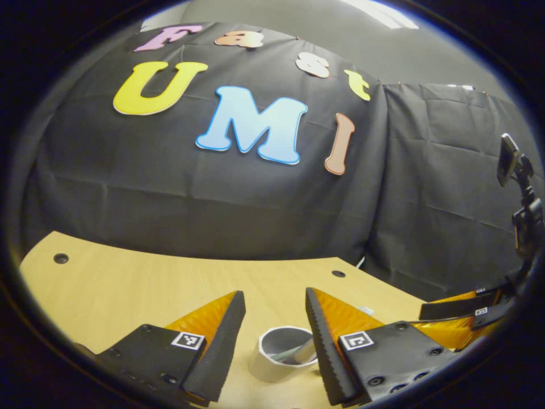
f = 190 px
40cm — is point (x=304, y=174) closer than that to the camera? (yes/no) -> No.
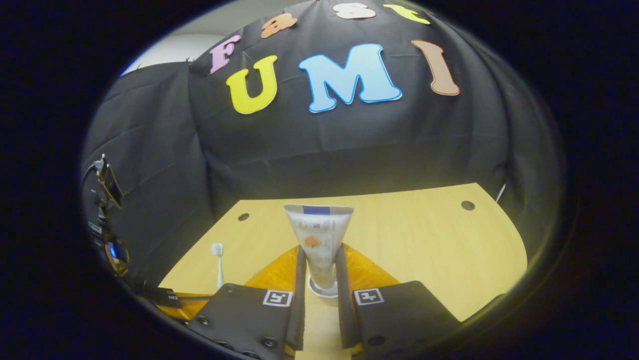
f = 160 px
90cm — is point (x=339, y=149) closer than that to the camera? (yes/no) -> Yes.
